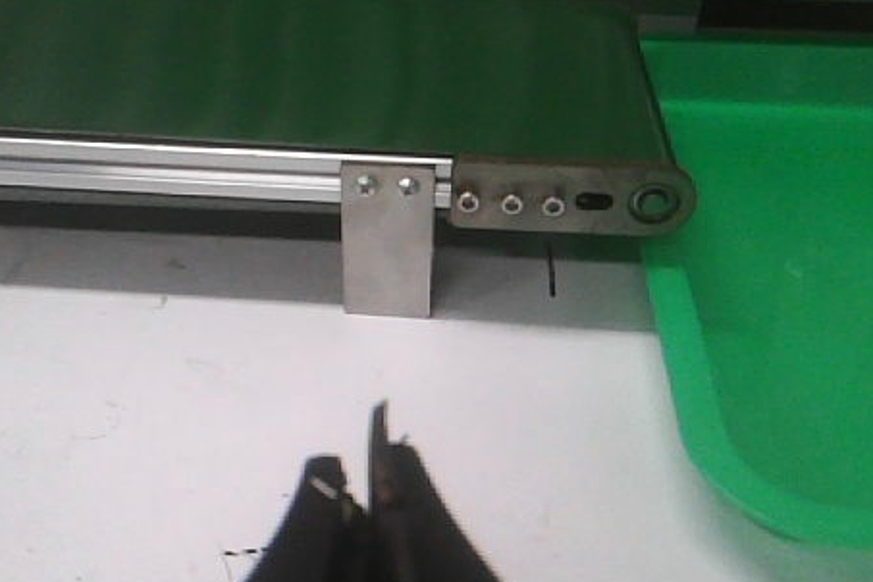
Prompt: how far is the green tray at 816,326 away from the gripper tips
Tell me briefly.
Response: roughly 298mm

